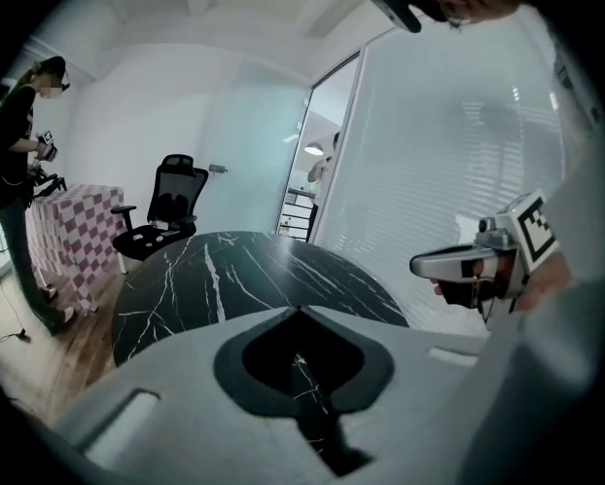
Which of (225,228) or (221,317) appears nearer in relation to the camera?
(221,317)

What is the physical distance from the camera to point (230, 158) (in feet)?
4.555

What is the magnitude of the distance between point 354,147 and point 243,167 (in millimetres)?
1246

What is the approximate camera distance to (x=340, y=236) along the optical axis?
2.852 ft

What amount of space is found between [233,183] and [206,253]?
1381mm

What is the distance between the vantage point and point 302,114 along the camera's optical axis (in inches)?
59.49

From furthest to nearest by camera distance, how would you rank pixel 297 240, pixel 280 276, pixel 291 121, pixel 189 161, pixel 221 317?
pixel 291 121 → pixel 189 161 → pixel 297 240 → pixel 280 276 → pixel 221 317

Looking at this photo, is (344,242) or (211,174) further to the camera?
(211,174)

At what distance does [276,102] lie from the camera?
131.9 cm

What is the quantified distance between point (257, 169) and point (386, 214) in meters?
1.514

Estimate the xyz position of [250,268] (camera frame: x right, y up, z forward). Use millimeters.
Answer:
(-161, -81, 437)

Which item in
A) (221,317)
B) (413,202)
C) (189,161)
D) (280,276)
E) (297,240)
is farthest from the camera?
(189,161)

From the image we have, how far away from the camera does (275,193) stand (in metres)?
1.793

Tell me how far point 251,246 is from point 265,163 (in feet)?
4.640

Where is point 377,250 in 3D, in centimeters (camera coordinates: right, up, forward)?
(35.1, -4.0, 64.2)

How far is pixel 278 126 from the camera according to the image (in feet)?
4.792

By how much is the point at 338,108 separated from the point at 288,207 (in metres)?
1.740

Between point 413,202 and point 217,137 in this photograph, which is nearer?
point 413,202

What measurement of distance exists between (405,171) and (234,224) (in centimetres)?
175.4

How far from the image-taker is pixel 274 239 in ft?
2.385

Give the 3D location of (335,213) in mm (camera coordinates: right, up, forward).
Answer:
(212, 186, 928)

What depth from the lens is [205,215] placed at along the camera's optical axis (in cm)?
151.1

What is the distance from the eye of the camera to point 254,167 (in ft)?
5.079
